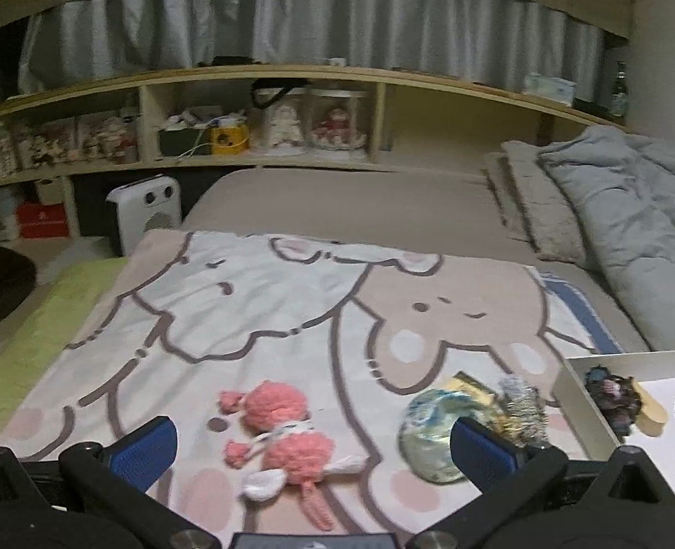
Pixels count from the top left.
<question>How far is pixel (x=176, y=130) from me, looking through this camera? Answer in centimeters. Reply in plain English.</question>
<answer>Approximately 119.5 cm.</answer>
<question>Can you tell me which is farther away, the pink knitted doll at (x=284, y=431) or pixel (x=543, y=415)? Reply in plain English.</question>
<answer>pixel (x=543, y=415)</answer>
<question>How much farther away does pixel (x=308, y=176) sit than pixel (x=108, y=357)? Answer in centimeters. Reply in plain English.</question>
<answer>Estimated 70.7 cm.</answer>
<question>What distance is pixel (x=659, y=372) from the camera at? Answer in centimeters. Reply in plain English.</question>
<answer>About 46.6 cm.</answer>
